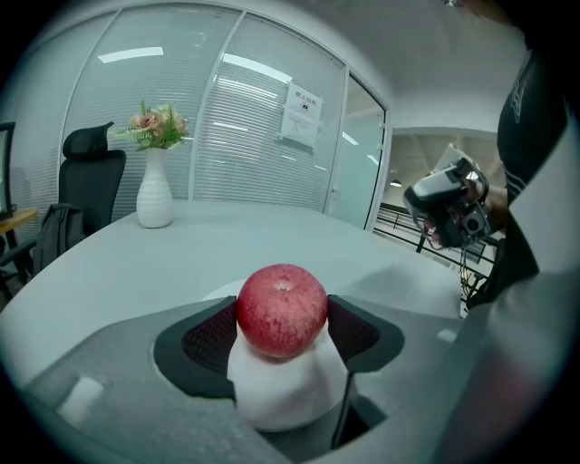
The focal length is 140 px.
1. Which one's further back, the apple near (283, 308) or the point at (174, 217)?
The point at (174, 217) is deeper.
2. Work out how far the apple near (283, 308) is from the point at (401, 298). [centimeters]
I get 23.2 centimeters.
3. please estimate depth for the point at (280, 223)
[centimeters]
Depth: 51.4 centimeters.
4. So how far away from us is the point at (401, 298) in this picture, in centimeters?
Looks like 17.9 centimeters.
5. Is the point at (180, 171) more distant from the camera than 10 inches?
yes
